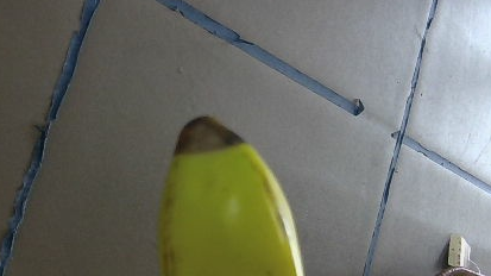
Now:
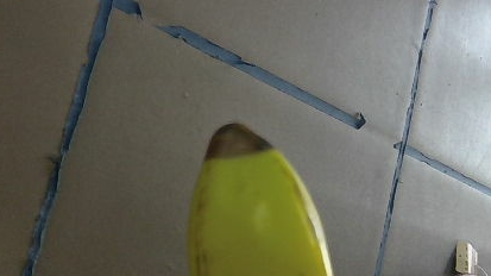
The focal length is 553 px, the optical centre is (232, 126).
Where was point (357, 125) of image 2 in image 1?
[355, 111]
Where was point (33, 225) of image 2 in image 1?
[17, 194]
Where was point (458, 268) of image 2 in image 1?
[450, 261]
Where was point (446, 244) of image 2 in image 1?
[439, 237]
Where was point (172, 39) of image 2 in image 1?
[169, 12]
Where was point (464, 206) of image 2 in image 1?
[459, 200]
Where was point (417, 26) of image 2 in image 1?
[421, 15]
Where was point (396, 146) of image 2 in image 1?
[394, 136]
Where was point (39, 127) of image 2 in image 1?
[27, 94]
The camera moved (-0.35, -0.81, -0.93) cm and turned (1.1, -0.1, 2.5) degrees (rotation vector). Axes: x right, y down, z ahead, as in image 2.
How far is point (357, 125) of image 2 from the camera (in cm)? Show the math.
Match in image 1: (355, 111)
Lens distortion: small
With the camera's turn undone = (355, 111) rotated by (-1.1, 0.1, -2.5) degrees = (355, 116)
Parallax in y = 116 − 125 = -9 px, too small to triangulate
Depth ≈ 55.7 cm
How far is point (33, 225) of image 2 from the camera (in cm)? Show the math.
Match in image 1: (17, 194)
Lens distortion: small
With the camera's turn undone = (17, 194) rotated by (-1.1, 0.1, -2.5) degrees = (21, 214)
Parallax in x = 21 − 33 = -12 px
Pixels from centre = 21 − 232 = -211 px
Depth = (focal length × move right − pixels from centre × move ahead) ÷ parallax = (553 × (-0.35) − (-211) × (-0.93)) ÷ (-12) = (-193.55 − 196.23) ÷ (-12) = -389.78 ÷ (-12) = 32.5 cm
